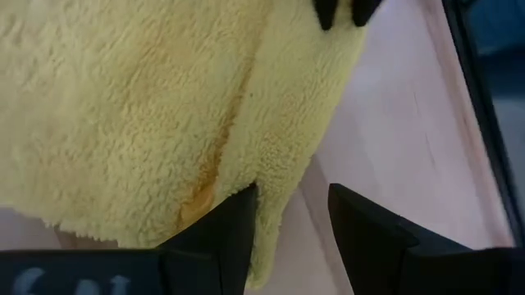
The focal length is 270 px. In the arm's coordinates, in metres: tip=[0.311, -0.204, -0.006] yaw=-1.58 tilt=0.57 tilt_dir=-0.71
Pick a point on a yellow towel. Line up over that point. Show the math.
Yellow towel: pixel (170, 95)
Where the gripper would land: (286, 196)
Error right in the image ≈ -0.046 m
Error up in the image ≈ 0.038 m
Image right, in the arm's axes = (cos(yaw), sin(yaw)) = (cos(-1.58), sin(-1.58)) = (-0.009, -1.000)
Image up, in the arm's axes = (-sin(yaw), cos(yaw)) = (1.000, -0.009)
Move = error right · image right + error up · image up = -0.046 · (-0.009, -1.000) + 0.038 · (1.000, -0.009) = (0.038, 0.046) m
Target = tip + move = (0.311, -0.204) + (0.038, 0.046) = (0.349, -0.158) m
Length of the move = √(0.038² + 0.046²) = 0.060 m
Already lined up (within 0.02 m)? 0.060 ≥ 0.02, so no
